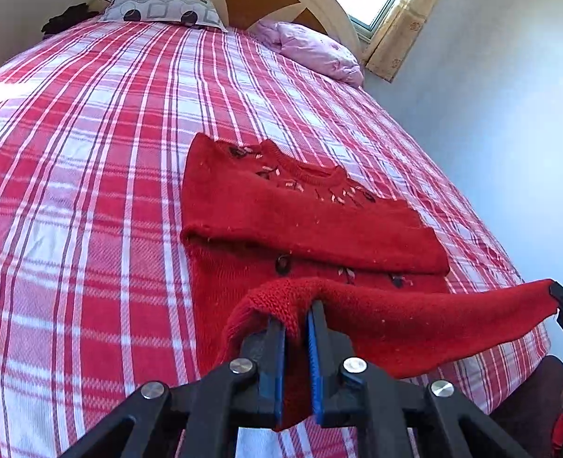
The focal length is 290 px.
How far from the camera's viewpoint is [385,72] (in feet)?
5.798

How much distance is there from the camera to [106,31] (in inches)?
26.83

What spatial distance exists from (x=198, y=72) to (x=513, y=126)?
1.872 m

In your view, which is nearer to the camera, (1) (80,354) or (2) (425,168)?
(1) (80,354)

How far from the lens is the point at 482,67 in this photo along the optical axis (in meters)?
1.514

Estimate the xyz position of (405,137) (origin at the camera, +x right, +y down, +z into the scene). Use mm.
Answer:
(527, -392, 1103)

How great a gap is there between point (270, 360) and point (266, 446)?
14.6cm

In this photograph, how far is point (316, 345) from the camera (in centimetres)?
9.1

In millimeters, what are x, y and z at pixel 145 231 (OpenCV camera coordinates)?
(-136, 2, 265)

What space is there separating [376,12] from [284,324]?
7.515 feet

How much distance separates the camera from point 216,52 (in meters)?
0.832

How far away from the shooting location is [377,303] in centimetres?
13.9

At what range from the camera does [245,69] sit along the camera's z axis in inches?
31.64

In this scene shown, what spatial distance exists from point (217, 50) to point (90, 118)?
68.0 cm

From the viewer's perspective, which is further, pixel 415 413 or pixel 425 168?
pixel 425 168

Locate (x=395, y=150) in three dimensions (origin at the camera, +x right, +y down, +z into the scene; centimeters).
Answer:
(37.5, -26.2, 87.5)

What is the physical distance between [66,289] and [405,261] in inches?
15.86

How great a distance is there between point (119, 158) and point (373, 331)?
347 mm

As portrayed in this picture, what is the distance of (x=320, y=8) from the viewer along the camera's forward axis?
1.397 metres

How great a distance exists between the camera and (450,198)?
810mm

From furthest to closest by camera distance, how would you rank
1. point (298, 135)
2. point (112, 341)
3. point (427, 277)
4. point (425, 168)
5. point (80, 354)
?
point (425, 168) → point (298, 135) → point (427, 277) → point (112, 341) → point (80, 354)

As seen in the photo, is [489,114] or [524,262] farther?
[489,114]

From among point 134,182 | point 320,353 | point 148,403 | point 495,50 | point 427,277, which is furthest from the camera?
point 495,50
